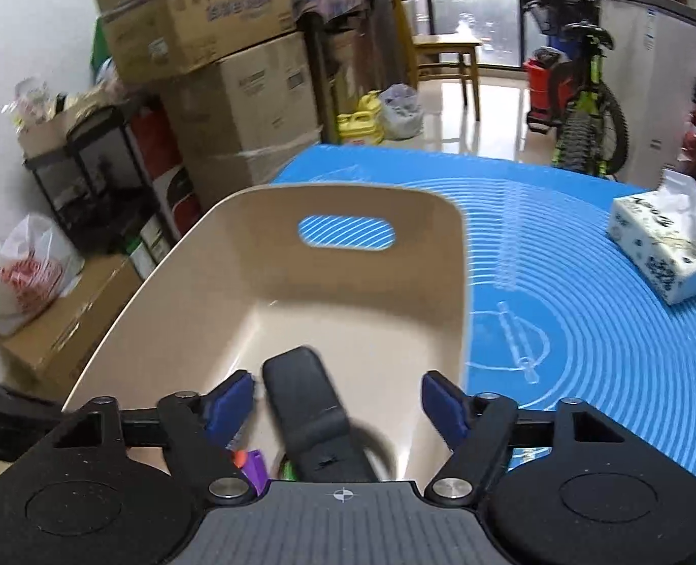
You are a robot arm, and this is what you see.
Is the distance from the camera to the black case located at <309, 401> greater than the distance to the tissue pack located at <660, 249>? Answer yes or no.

No

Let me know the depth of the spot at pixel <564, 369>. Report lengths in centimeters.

Around 27.3 cm

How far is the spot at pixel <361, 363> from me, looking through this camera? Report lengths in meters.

Around 0.308 m

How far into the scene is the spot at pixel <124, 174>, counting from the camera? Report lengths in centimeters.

Around 95.8 cm

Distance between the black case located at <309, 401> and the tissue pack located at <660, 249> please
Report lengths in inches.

Around 14.5 in

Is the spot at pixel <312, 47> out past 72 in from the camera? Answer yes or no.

No

